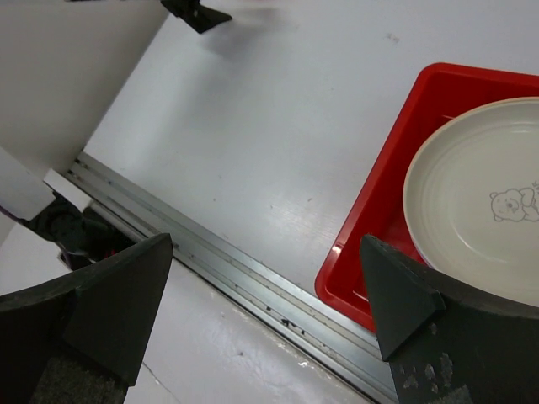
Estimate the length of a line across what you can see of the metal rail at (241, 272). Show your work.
True span ≈ 6.3 cm
Endpoints: (227, 294), (252, 257)
Span in pixels = √((252 − 227)² + (294 − 257)²) = 45 px
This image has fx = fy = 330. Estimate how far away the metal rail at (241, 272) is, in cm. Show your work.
Distance from the camera = focal length × true span ÷ span in pixels = 330 × 6.3 ÷ 45 = 46.2 cm
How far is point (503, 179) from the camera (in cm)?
31.8
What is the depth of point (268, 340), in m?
0.412
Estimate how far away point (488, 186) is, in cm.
32.2
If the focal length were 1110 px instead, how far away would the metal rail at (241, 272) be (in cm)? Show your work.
Distance from the camera = focal length × true span ÷ span in pixels = 1110 × 6.3 ÷ 45 = 155.4 cm
